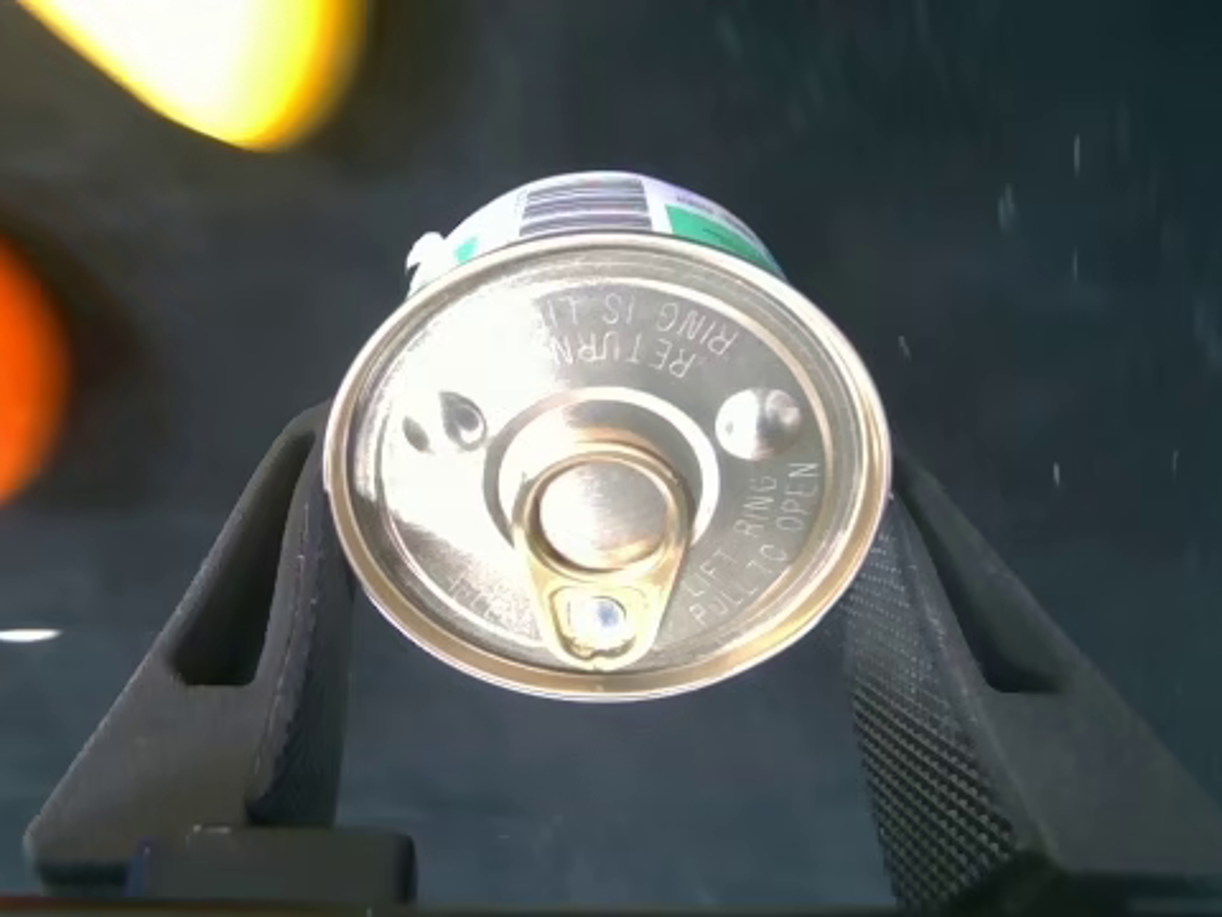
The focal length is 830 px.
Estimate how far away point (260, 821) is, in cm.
7.8
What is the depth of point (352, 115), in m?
0.16
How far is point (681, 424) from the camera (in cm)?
10.3
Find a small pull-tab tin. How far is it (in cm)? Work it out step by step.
Location: (599, 559)
Edges: (512, 525), (676, 580)
Size in the image = sqrt((676 - 512)^2 + (580 - 525)^2) = 173 px
True size: about 2.2 cm
Distance = focal length * true size / size in the image = 830 * 2.2 / 173 = 10.6 cm
